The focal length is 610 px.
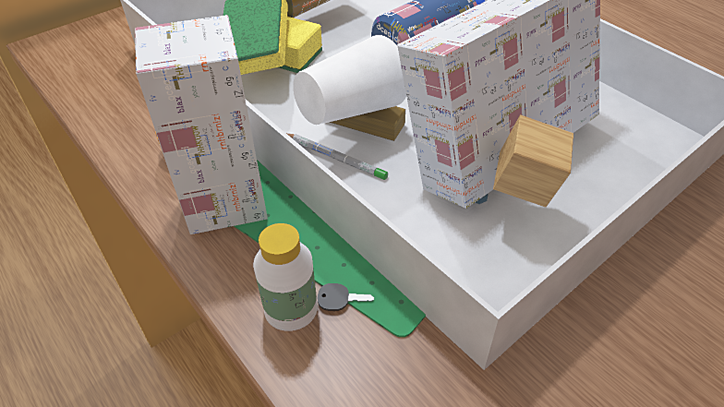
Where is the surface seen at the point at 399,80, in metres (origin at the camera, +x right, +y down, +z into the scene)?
(0.038, -0.125, 0.618)

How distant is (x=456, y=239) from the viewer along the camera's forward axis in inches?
22.49

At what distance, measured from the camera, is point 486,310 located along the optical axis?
1.429 ft

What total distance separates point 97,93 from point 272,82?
0.208 meters

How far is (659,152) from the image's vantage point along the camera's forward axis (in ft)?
2.135

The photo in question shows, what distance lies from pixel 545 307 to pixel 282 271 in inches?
8.64

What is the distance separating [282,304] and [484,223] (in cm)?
21.7

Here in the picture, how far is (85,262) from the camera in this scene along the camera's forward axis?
1583mm

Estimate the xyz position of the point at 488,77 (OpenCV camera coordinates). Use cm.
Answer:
(11.2, -11.1, 53.3)

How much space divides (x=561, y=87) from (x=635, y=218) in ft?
0.500

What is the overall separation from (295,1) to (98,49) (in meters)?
0.267

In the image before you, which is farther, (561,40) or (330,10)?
(330,10)

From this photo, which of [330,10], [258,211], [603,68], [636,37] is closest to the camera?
[258,211]

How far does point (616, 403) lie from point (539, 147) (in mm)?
214

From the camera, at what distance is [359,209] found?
516mm

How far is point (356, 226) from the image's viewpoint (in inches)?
21.13

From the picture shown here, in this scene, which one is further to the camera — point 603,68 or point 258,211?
point 603,68

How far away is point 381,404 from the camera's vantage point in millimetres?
465

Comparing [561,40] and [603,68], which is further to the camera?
[603,68]

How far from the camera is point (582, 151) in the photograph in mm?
653

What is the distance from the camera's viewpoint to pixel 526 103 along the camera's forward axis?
580 millimetres

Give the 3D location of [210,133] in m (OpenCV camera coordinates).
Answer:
(-0.124, -0.057, 0.501)

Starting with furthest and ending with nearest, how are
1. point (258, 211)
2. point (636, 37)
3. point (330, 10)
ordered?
point (330, 10) → point (636, 37) → point (258, 211)
